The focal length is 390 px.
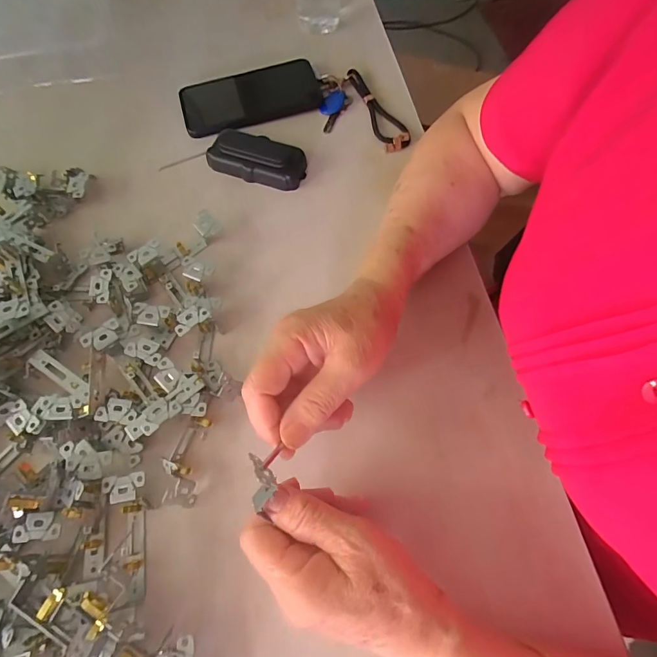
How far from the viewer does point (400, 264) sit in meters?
0.30

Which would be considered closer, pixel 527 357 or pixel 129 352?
pixel 527 357

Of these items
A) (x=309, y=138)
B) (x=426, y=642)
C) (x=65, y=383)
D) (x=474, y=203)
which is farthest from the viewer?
(x=309, y=138)

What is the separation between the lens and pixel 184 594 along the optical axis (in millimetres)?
292

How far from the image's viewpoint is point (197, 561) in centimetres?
29.9

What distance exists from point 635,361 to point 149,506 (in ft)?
1.10

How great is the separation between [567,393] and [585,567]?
0.16 m

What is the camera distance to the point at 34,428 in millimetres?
309

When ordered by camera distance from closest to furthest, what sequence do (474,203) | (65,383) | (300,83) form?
(65,383)
(474,203)
(300,83)

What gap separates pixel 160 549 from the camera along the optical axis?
302 millimetres

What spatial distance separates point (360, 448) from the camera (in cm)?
31.9

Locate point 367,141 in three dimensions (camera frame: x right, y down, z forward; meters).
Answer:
(0.045, -0.217, 0.448)

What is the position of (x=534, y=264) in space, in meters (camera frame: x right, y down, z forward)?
(0.131, -0.042, 0.253)

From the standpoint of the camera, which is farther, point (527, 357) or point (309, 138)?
point (309, 138)

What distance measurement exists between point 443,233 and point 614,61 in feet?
0.51

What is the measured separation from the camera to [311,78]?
0.52 meters

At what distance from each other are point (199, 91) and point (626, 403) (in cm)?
53.8

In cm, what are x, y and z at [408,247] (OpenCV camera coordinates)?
(6.4, -6.5, 31.4)

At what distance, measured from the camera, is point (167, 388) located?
0.32 meters

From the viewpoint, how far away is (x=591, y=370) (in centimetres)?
21.9

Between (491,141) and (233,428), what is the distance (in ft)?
1.06

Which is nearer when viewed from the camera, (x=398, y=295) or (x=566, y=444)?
(x=566, y=444)
